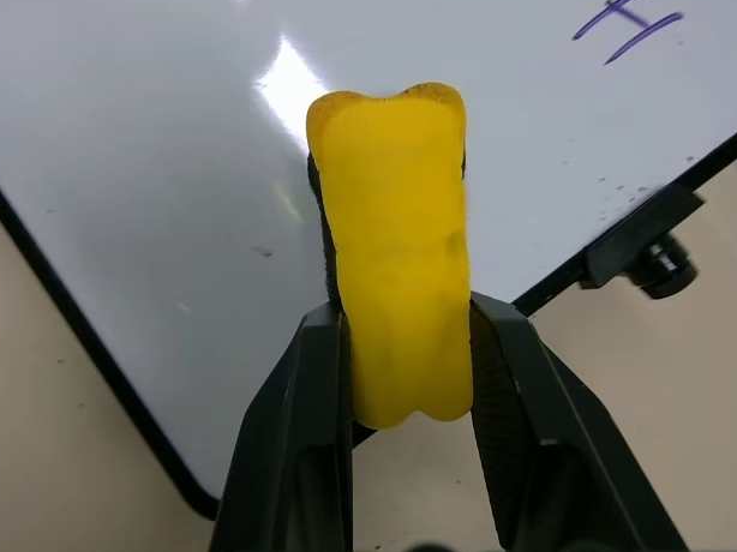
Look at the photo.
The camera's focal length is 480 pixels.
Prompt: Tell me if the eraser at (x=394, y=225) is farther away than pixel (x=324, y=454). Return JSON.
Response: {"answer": true}

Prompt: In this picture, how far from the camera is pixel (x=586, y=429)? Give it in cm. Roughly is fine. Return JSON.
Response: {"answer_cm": 7}

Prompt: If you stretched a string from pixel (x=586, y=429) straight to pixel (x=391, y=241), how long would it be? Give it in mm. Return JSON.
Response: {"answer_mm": 45}

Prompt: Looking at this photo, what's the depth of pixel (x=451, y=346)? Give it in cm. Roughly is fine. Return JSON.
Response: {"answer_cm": 9}

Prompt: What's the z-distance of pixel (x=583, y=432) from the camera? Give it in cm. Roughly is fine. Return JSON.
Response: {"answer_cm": 7}

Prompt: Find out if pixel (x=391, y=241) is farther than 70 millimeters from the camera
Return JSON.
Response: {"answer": true}

